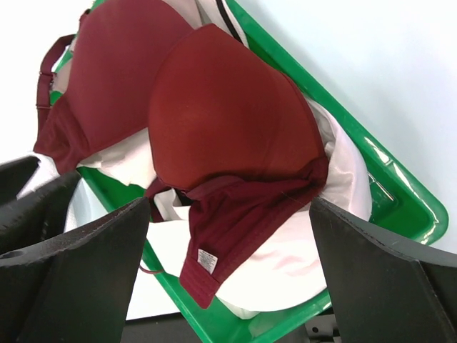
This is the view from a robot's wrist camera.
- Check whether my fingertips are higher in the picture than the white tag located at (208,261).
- yes
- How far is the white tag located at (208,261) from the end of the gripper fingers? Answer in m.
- approx. 0.087 meters
